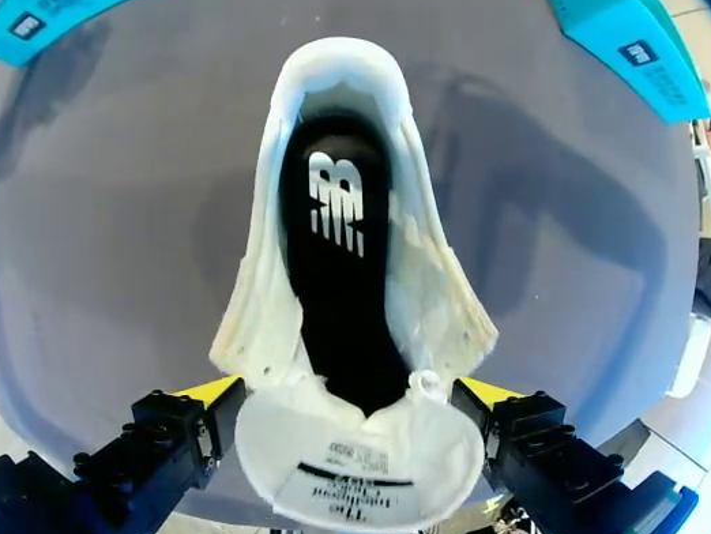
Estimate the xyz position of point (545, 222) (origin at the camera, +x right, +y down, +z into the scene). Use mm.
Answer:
(176, -42, 222)

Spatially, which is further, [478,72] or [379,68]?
[478,72]

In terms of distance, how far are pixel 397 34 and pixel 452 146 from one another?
0.110m

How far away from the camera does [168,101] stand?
0.164 m

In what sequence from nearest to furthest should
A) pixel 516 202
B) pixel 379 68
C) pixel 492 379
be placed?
1. pixel 379 68
2. pixel 516 202
3. pixel 492 379

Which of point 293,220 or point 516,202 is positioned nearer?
point 293,220

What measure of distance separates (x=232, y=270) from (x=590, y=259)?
1.149 ft

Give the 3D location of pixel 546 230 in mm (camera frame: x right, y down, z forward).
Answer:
(178, -35, 223)

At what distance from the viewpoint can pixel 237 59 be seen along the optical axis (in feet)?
0.548

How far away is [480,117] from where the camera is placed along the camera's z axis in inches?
7.85

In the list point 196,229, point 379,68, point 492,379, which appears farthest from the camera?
point 492,379

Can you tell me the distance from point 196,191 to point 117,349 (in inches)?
6.43

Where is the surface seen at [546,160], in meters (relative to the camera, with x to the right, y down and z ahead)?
(0.180, -0.102, 0.213)

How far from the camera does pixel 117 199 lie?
0.169 m

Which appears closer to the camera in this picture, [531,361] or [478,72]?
[478,72]

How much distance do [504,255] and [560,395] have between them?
21.6 centimetres

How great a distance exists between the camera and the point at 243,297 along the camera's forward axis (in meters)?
0.100

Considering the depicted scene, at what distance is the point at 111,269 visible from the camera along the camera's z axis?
17.6 cm

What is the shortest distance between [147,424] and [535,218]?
29.0 centimetres

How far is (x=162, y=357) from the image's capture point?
0.633 ft

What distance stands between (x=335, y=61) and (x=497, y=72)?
21.3 centimetres

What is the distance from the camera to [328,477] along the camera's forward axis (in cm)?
6.7

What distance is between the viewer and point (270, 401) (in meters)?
0.093
